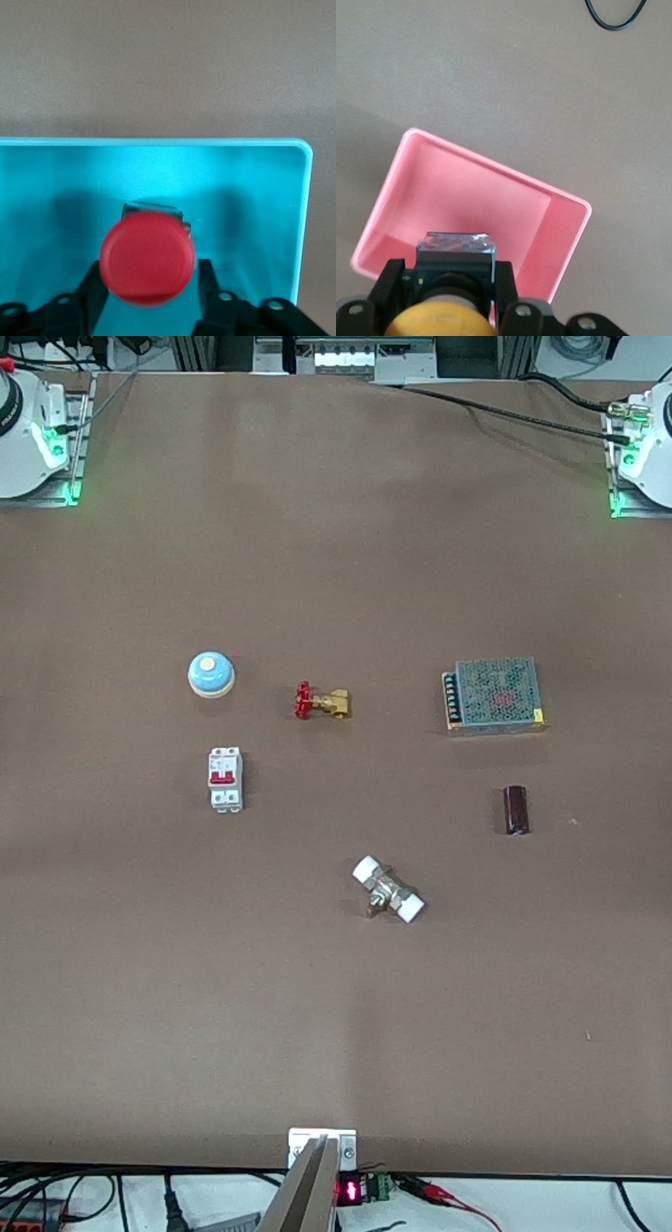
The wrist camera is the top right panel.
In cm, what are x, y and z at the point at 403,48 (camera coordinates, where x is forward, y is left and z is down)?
(30.3, 8.7, -10.3)

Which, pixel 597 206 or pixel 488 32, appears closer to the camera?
pixel 488 32

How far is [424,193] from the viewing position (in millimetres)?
318

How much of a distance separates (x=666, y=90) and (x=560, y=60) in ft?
0.339

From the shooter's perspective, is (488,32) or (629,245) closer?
(488,32)

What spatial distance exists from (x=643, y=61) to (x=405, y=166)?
232 millimetres

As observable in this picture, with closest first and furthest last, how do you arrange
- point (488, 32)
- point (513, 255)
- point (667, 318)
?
1. point (488, 32)
2. point (513, 255)
3. point (667, 318)

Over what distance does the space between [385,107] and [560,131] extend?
15.7cm

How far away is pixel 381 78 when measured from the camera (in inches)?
11.93

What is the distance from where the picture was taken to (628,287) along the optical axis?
14.08 inches

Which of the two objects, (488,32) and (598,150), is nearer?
(488,32)

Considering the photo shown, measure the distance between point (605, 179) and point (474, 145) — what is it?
125 mm

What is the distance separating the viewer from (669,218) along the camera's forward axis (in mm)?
356

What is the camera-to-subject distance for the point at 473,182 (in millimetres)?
324

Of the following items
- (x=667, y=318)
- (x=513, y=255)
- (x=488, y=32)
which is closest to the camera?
(x=488, y=32)

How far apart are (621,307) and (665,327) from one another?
5.0 centimetres

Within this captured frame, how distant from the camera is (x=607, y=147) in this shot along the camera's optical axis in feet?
1.113

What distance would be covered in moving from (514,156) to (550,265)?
0.098 metres

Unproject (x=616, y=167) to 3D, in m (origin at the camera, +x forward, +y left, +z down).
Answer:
(0.343, -0.102, -0.001)

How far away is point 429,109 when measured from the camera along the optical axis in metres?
0.312

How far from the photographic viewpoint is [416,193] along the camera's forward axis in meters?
0.317

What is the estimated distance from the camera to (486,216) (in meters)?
0.329

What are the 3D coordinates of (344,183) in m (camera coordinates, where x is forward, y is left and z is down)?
(0.308, 0.139, 0.014)
